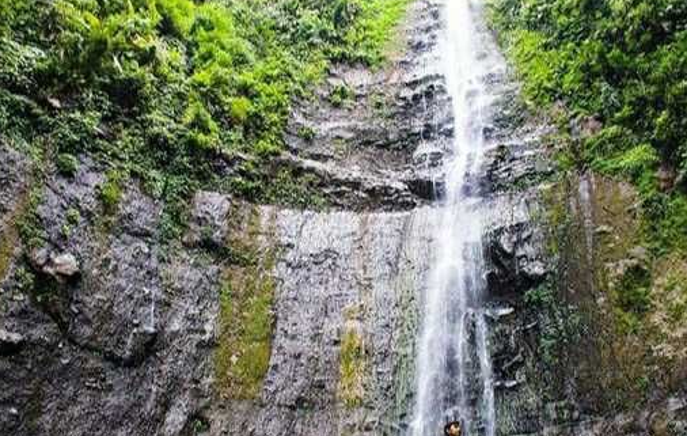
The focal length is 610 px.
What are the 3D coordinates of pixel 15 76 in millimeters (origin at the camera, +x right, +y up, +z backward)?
(-5279, 2262, -10010)

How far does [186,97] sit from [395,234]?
5.25 m

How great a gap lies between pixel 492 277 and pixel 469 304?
686mm

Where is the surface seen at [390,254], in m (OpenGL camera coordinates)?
(0.97, -0.77, -12.57)

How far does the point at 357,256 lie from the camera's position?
492 inches

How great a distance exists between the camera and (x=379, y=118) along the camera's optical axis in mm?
16307

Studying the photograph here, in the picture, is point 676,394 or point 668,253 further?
point 668,253

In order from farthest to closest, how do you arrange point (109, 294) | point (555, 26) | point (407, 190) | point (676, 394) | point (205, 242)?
point (555, 26) → point (407, 190) → point (205, 242) → point (109, 294) → point (676, 394)

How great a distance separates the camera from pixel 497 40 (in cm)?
1921

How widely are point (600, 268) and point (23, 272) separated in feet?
29.8

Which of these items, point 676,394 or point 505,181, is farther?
point 505,181

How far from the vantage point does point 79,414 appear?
836 centimetres

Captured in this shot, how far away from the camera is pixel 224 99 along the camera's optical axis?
1375cm

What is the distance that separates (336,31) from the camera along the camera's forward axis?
1974 centimetres

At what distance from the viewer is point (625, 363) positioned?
8.95 meters

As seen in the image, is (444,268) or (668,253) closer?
(668,253)

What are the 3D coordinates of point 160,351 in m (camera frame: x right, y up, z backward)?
(-2.95, -2.16, -9.77)

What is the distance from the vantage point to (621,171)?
11.3 m

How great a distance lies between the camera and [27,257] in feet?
29.1

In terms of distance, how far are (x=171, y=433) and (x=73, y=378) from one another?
65.0 inches

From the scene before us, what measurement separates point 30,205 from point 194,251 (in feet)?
9.57

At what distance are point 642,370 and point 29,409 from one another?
853cm

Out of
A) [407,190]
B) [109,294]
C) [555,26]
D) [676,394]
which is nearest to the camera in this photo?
[676,394]
